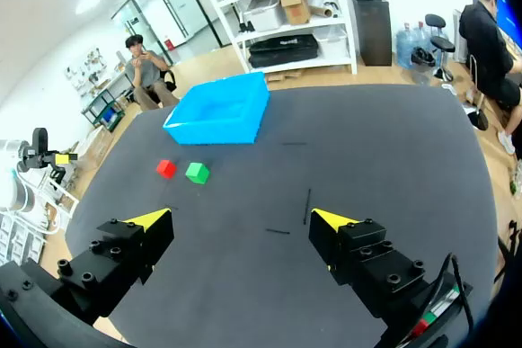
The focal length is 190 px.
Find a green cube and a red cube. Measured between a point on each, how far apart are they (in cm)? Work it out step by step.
Green cube: pixel (197, 173), depth ~ 35.1 cm
Red cube: pixel (166, 168), depth ~ 40.5 cm
Gap in the image plane ~ 8.9 cm
Depth gap = 40.5 - 35.1 = 5.4 cm
Total distance = sqrt(gap in the image plane**2 + depth gap**2) = sqrt(8.9**2 + 5.4**2) = 10.4 cm
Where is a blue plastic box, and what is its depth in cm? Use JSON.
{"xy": [220, 111], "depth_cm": 50.5}
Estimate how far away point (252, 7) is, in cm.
134.2
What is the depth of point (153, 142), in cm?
55.6
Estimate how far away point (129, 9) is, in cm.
272.9
